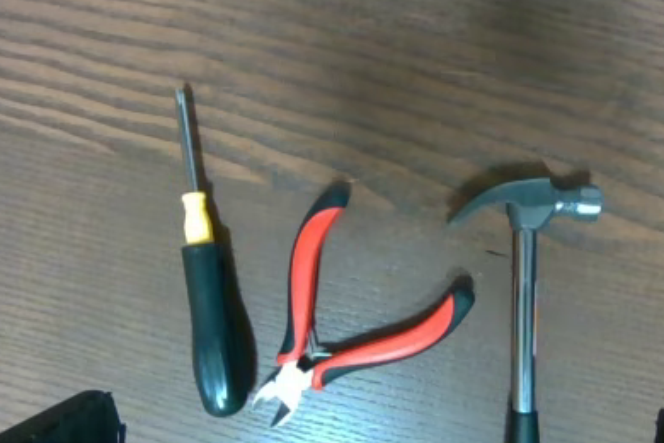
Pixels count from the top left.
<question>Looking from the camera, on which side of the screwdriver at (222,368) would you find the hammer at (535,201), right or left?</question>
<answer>right</answer>
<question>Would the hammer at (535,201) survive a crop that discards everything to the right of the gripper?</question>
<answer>no</answer>
